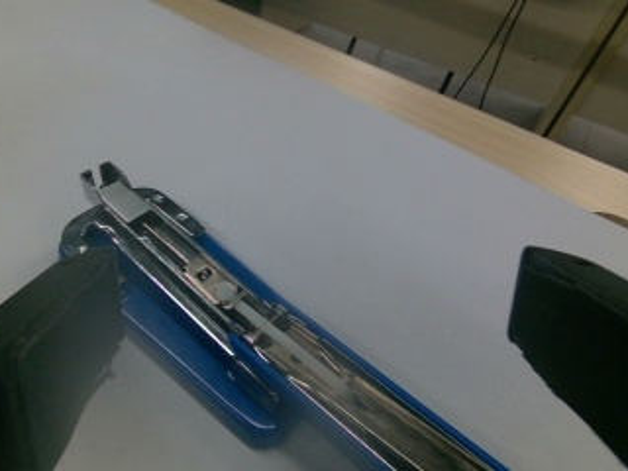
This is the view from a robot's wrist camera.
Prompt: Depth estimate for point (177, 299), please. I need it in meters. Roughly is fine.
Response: Depth: 0.16 m.

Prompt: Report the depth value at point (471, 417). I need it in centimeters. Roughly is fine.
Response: Somewhere near 17 cm.

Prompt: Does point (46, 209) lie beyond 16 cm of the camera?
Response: Yes.

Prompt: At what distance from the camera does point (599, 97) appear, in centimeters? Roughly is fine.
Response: I'd estimate 119 cm.

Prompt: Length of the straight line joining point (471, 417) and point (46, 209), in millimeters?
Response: Best guess: 219 mm.

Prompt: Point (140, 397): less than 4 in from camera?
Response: No.

